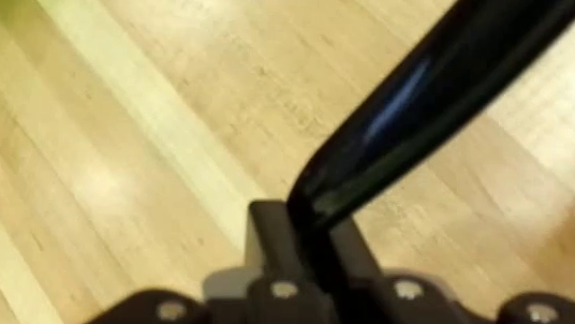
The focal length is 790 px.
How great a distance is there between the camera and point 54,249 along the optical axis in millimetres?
386

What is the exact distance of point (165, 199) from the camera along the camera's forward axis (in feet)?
1.138

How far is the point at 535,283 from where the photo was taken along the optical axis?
0.265 metres

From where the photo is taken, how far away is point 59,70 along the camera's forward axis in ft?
1.261

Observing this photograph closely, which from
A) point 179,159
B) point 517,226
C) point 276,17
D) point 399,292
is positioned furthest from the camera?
point 179,159

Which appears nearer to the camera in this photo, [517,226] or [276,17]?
[517,226]

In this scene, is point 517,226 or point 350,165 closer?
point 350,165

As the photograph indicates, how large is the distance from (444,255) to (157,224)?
0.429ft

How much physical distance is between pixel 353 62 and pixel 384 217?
58mm

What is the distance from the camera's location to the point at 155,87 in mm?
350

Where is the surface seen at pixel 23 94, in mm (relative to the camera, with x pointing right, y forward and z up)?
(-139, 400, 36)

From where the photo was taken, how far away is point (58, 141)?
0.386 metres

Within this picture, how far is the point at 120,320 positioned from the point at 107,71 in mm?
268

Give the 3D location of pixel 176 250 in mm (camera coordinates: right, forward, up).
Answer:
(-49, 344, -39)

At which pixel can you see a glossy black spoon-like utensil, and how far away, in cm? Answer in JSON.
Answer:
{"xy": [503, 20], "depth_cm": 11.9}

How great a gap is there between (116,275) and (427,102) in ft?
0.862

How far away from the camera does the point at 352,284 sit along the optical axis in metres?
0.139

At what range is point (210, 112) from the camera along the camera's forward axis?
1.095 feet
